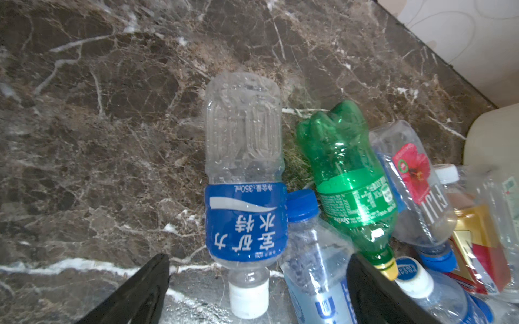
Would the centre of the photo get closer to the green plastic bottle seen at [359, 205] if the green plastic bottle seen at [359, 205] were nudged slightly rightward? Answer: no
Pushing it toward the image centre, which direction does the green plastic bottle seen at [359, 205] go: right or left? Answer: left
